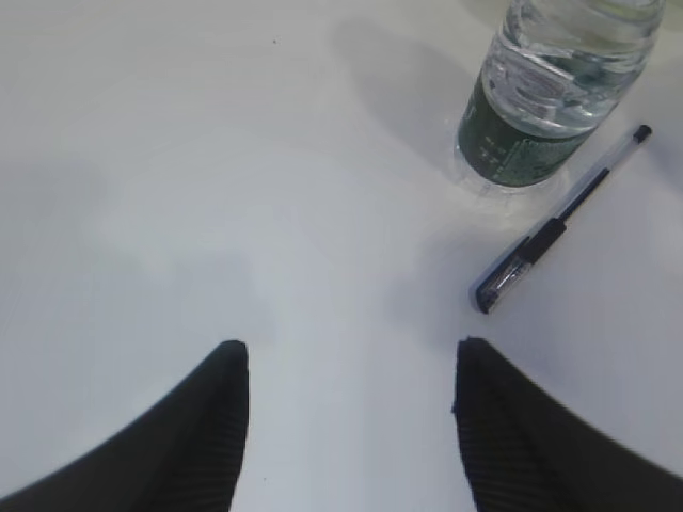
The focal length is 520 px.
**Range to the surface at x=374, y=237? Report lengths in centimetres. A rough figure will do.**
Around 30 cm.

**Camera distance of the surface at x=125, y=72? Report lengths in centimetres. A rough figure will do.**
The depth is 34 cm.

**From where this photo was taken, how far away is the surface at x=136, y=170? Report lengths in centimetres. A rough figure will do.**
32 cm.

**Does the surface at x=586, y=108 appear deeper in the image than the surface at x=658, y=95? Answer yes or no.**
no

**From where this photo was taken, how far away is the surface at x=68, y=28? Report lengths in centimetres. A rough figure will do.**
Close to 35 cm.

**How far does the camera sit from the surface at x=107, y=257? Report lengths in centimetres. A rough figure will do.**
Roughly 30 cm from the viewpoint.

